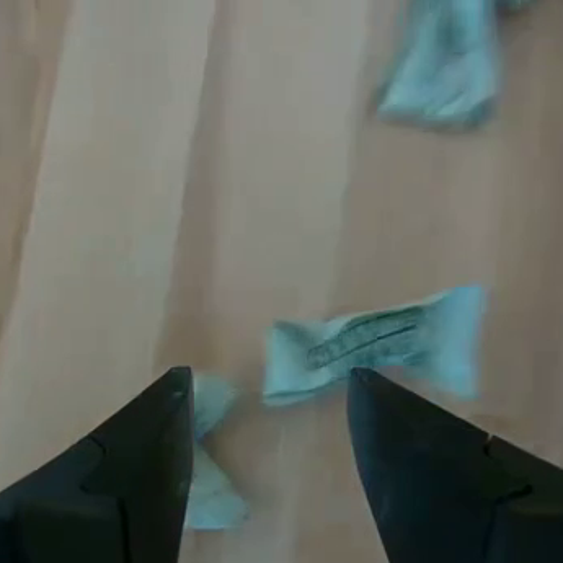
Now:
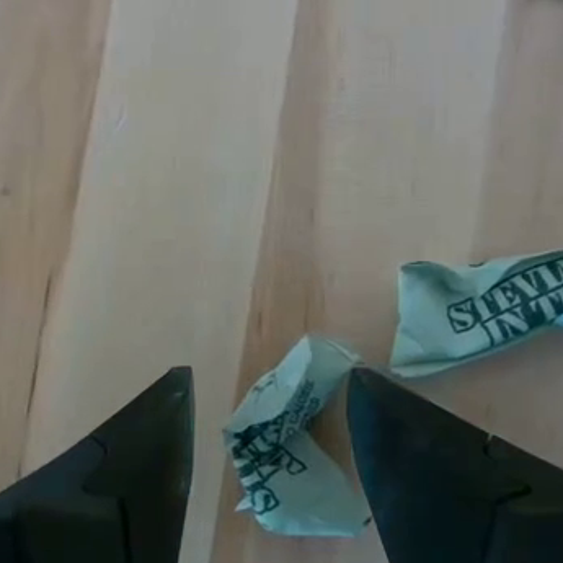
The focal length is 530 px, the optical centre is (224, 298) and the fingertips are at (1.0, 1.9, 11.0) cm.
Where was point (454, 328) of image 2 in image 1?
[310, 367]
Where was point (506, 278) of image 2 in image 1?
[346, 330]
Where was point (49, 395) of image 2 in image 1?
out of view
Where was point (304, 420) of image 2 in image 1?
[197, 437]
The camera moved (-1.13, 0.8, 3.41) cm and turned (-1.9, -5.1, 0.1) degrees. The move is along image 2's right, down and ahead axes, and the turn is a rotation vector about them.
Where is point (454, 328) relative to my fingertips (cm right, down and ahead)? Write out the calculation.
Same point in image 1: (310, 367)
Lens distortion: small
With the camera's turn undone = (310, 367) rotated by (1.9, 5.1, -0.1) degrees = (359, 350)
Disparity in x = 359 - 454 = -95 px
Pixels from centre = 359 - 224 = 135 px
Depth = (focal length * move right - pixels from centre * move ahead) / disparity = (530 * (-1.13) - 135 * 3.41) / (-95) = (-598.9 - 460.35) / (-95) = -1059.25 / (-95) = 11.2 cm
Right of the camera = (x - centre x) * depth / focal length = (454 - 224) * 11.2 / 530 = 4.9 cm
Down from the camera = (y - centre y) * depth / focal length = (328 - 298) * 11.2 / 530 = 0.6 cm
Offset = (right, down, depth) - fingertips = (4.9, 0.6, 11.2) - (1.0, 1.9, 11.0) = (3.9, -1.3, 0.2) cm
Between the fingers? maybe
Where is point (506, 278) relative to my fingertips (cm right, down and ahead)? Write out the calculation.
Same point in image 1: (346, 330)
Lens distortion: small
With the camera's turn undone = (346, 330) rotated by (1.9, 5.1, -0.1) degrees = (397, 313)
Disparity in x = 397 - 506 = -109 px
Pixels from centre = 397 - 224 = 173 px
Depth = (focal length * move right - pixels from centre * move ahead) / disparity = (530 * (-1.13) - 173 * 3.41) / (-109) = (-598.9 - 589.93) / (-109) = -1188.83 / (-109) = 10.9 cm
Right of the camera = (x - centre x) * depth / focal length = (506 - 224) * 10.9 / 530 = 5.8 cm
Down from the camera = (y - centre y) * depth / focal length = (278 - 298) * 10.9 / 530 = -0.4 cm
Offset = (right, down, depth) - fingertips = (5.8, -0.4, 10.9) - (1.0, 1.9, 11.0) = (4.8, -2.3, -0.1) cm
Between the fingers? no
